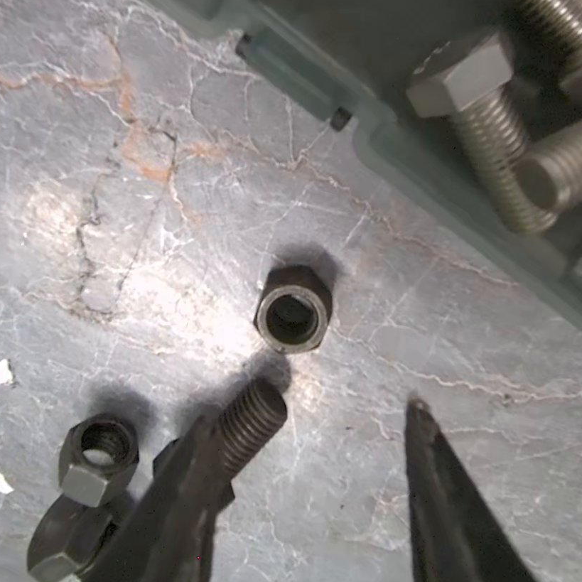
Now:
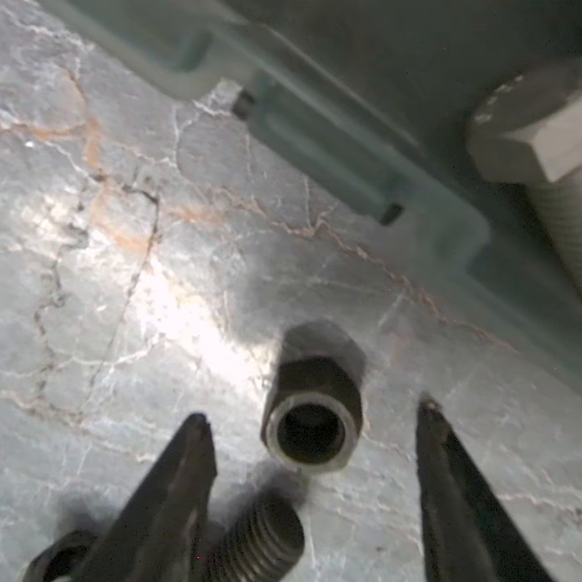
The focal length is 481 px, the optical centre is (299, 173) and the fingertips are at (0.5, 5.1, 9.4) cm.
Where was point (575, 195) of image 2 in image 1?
[483, 125]
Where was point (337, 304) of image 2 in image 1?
[314, 223]
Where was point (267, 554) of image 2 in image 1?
[258, 417]
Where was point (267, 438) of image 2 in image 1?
[258, 323]
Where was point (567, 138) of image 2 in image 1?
[471, 80]
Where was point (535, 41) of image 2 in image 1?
[461, 15]
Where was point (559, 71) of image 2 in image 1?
[473, 35]
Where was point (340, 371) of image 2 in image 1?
[316, 276]
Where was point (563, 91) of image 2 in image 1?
[470, 46]
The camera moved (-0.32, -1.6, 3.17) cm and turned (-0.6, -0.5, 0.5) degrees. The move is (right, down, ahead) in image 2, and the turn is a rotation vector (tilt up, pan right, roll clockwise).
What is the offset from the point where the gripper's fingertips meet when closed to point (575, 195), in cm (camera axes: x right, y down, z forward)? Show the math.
In image 1: (483, 125)
Lens distortion: small
Corrected for the turn = (483, 125) rotated by (0.6, 0.5, -0.5) degrees = (488, 118)
Parallax in x = 488 − 575 = -87 px
Pixels from centre = 488 − 299 = 189 px
Depth = (focal length × move right − pixels from centre × move ahead) ÷ parallax = (481 × (-0.32) − 189 × 3.17) ÷ (-87) = (-153.92 − 599.13) ÷ (-87) = -753.05 ÷ (-87) = 8.7 cm
Right of the camera = (x − centre x) × depth ÷ focal length = (575 − 299) × 8.7 ÷ 481 = 5.0 cm
Down from the camera = (y − centre y) × depth ÷ focal length = (195 − 173) × 8.7 ÷ 481 = 0.4 cm
From the fingertips = (right, down, depth) − fingertips = (5.0, 0.4, 8.7) − (0.5, 5.1, 9.4) = (4.5, -4.7, -0.7) cm
Between the fingers? no
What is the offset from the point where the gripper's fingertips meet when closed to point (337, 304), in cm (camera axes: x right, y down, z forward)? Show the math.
In image 1: (314, 223)
Lens distortion: small
Corrected for the turn = (314, 223) rotated by (0.6, 0.5, -0.5) degrees = (319, 218)
Parallax in y = 218 − 304 = -86 px
Pixels from centre = 218 − 173 = 45 px
Depth = (focal length × move down − pixels from centre × move ahead) ÷ parallax = (481 × (-1.6) − 45 × 3.17) ÷ (-86) = (-769.6 − 142.65) ÷ (-86) = -912.25 ÷ (-86) = 10.6 cm
Right of the camera ≈ 0.8 cm
Down from the camera ≈ 2.7 cm
From the fingertips = (right, down, depth) − fingertips = (0.8, 2.7, 10.6) − (0.5, 5.1, 9.4) = (0.3, -2.4, 1.2) cm
Between the fingers? no
